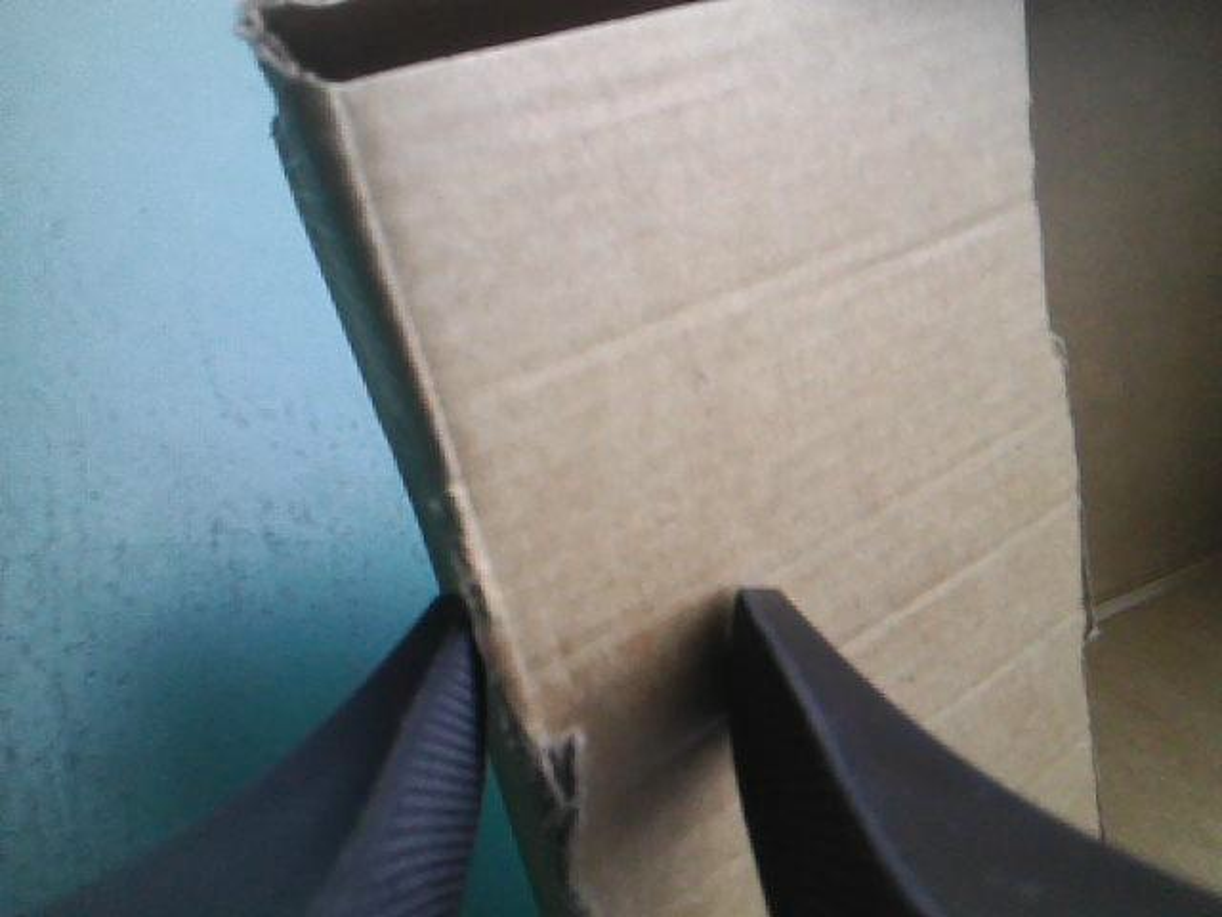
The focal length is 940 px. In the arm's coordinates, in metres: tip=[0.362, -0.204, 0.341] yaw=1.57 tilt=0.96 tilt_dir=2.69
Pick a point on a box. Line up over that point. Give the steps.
Box: pixel (688, 383)
Where the gripper would land: (615, 659)
Gap right in the picture ≈ -0.003 m
Gap up in the picture ≈ 0.028 m
Picture right, in the arm's axes = (cos(yaw), sin(yaw)) = (cos(1.57), sin(1.57)) = (0.001, 1.000)
Picture up, in the arm's axes = (-sin(yaw), cos(yaw)) = (-1.000, 0.001)
Move = gap right · picture right + gap up · picture up = -0.003 · (0.001, 1.000) + 0.028 · (-1.000, 0.001) = (-0.028, -0.003) m
Target = tip + move = (0.362, -0.204) + (-0.028, -0.003) = (0.334, -0.207) m
Distance to move = √((-0.028)² + (-0.003)²) = 0.028 m
Lined up before the move (within 0.02 m)? 0.028 ≥ 0.02, so no
